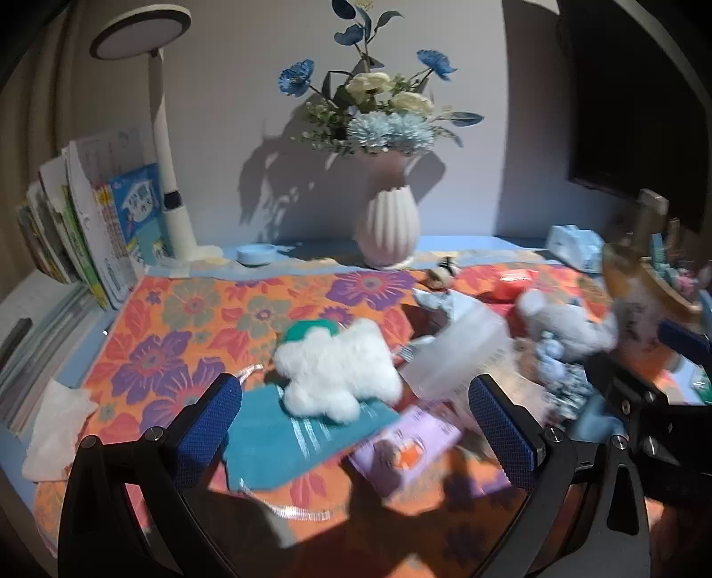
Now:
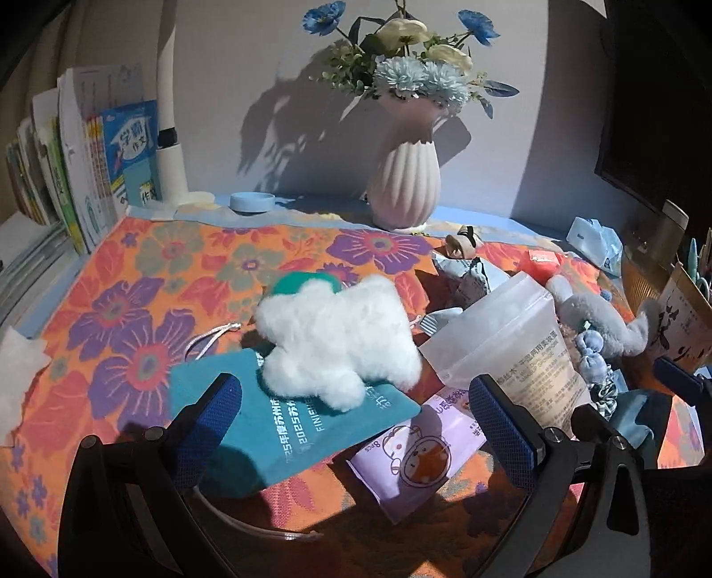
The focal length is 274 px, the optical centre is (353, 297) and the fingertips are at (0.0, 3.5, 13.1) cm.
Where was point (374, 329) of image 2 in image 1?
[362, 362]
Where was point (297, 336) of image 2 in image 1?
[307, 373]
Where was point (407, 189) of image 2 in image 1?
[388, 232]
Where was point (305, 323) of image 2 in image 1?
[311, 364]
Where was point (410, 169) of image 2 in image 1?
[389, 214]
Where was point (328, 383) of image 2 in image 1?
[331, 404]
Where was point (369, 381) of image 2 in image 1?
[362, 400]
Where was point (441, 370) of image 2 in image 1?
[415, 387]
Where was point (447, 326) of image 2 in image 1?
[420, 353]
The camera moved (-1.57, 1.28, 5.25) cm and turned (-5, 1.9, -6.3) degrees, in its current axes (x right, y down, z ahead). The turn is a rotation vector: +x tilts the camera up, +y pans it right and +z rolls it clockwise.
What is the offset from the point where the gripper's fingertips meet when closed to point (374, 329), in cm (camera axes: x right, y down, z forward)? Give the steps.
In image 1: (362, 362)
Lens distortion: small
Without the rotation = (362, 362) rotated by (5, -1.9, 6.3) degrees = (347, 337)
Parallax in x = 347 - 374 = -27 px
Pixels from centre = 347 - 353 = -6 px
Depth = (focal length * move right - pixels from centre * move ahead) / parallax = (274 * (-1.57) - (-6) * 5.25) / (-27) = (-430.18 - (-31.5)) / (-27) = -398.68 / (-27) = 14.8 cm
Right of the camera = (x - centre x) * depth / focal length = (374 - 353) * 14.8 / 274 = 1.1 cm
Down from the camera = (y - centre y) * depth / focal length = (329 - 297) * 14.8 / 274 = 1.7 cm
Offset = (right, down, depth) - fingertips = (1.1, 1.7, 14.8) - (0.0, 3.5, 13.1) = (1.1, -1.8, 1.7) cm
Is that point where the fingertips would close? no
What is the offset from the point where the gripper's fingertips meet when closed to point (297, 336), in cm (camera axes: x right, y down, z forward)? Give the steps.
In image 1: (307, 373)
Lens distortion: small
Without the rotation = (307, 373) rotated by (5, -1.9, 6.3) degrees = (292, 342)
Parallax in y = 342 - 336 = 6 px, too small to triangulate
Depth: about 13.8 cm
Right of the camera = (x - centre x) * depth / focal length = (297 - 353) * 13.8 / 274 = -2.8 cm
Down from the camera = (y - centre y) * depth / focal length = (336 - 297) * 13.8 / 274 = 2.0 cm
Offset = (right, down, depth) - fingertips = (-2.8, 2.0, 13.8) - (0.0, 3.5, 13.1) = (-2.8, -1.5, 0.7) cm
Is that point where the fingertips would close? maybe
